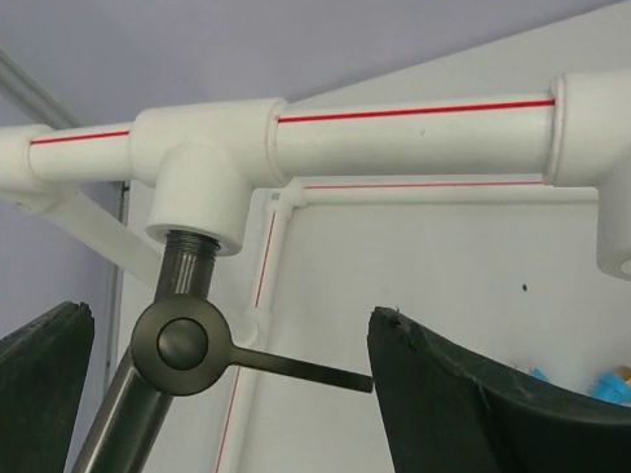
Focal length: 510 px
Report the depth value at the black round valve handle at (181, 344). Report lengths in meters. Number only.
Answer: 0.171
